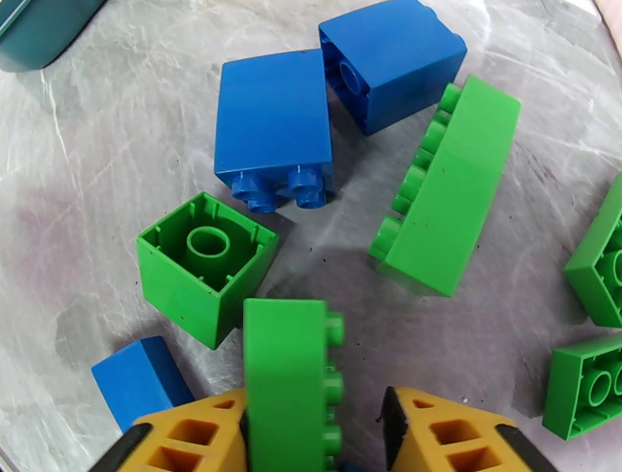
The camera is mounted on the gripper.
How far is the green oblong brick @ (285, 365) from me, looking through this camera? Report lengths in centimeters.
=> 7.2 cm
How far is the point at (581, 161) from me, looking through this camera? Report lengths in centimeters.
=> 10.3 cm
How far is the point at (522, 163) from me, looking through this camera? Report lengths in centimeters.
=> 10.6 cm
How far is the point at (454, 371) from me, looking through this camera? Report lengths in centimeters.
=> 9.8 cm
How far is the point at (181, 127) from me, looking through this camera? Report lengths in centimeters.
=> 12.3 cm
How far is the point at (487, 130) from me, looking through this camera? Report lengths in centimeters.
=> 7.9 cm
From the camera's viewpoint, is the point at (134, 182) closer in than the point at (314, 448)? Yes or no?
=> No
